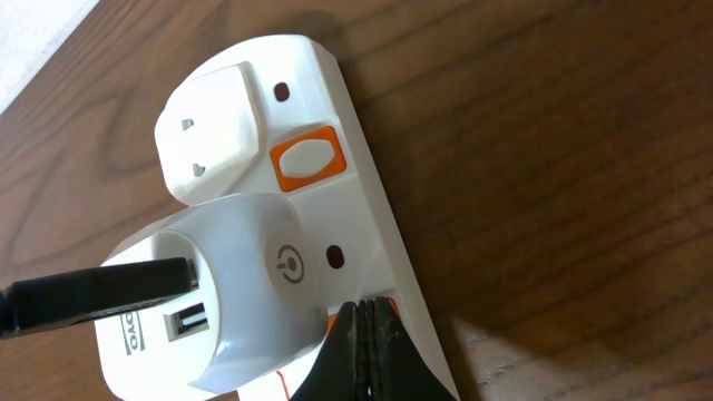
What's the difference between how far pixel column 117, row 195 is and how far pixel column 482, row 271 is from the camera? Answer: 8.4 cm.
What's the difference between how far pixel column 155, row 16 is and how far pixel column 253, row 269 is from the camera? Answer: 10.2 cm.
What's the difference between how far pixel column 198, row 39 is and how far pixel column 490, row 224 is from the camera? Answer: 5.9 cm.
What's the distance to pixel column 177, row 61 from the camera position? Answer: 17.3 cm.
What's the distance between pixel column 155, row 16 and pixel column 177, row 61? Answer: 3.2 cm.
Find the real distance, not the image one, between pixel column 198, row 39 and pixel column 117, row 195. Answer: 9.4 cm.
